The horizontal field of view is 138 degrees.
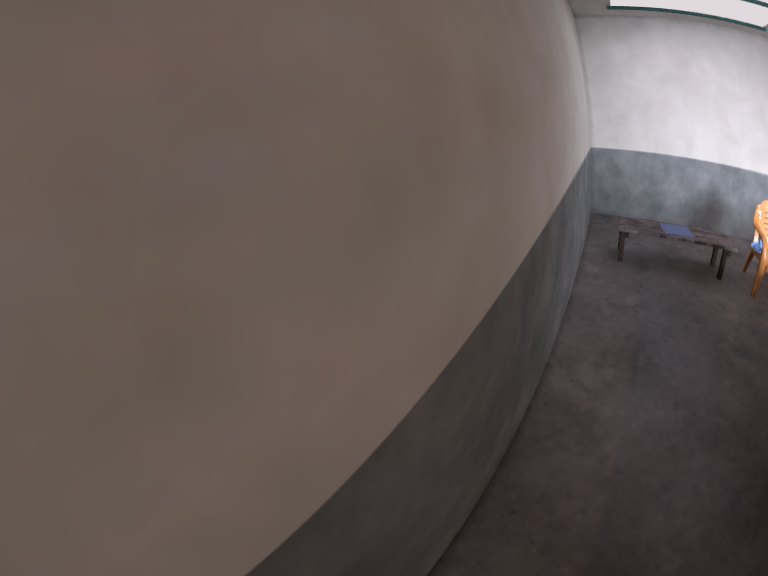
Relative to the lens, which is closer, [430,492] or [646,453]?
[430,492]

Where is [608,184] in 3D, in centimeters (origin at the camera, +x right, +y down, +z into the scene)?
(295.5, -136.2, 332.8)

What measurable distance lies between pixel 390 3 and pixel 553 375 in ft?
5.684

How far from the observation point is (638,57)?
223.3 cm

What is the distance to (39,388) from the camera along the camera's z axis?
9.9 cm

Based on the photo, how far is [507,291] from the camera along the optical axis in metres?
0.699

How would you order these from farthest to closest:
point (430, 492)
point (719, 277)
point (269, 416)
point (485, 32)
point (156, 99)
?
point (719, 277) → point (430, 492) → point (485, 32) → point (269, 416) → point (156, 99)

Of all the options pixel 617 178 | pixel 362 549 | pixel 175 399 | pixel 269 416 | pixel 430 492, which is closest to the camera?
pixel 175 399

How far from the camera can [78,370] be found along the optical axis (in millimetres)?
122

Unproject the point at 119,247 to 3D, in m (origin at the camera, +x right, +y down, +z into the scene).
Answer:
(-0.152, -0.023, 0.138)

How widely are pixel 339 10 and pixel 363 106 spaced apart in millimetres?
103

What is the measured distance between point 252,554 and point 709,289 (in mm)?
3230

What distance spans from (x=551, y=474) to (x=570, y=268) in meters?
1.348

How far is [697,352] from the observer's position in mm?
1256

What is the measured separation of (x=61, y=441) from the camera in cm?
10.8

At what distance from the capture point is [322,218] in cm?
25.7

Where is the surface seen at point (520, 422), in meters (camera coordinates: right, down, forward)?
(0.638, 0.629, 1.309)

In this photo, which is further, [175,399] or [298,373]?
[298,373]

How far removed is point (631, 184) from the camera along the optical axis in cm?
311.2

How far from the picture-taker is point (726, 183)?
2149 millimetres

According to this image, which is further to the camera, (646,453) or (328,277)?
(646,453)

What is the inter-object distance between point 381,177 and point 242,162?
14.9 cm

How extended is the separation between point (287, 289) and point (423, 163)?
0.224 meters
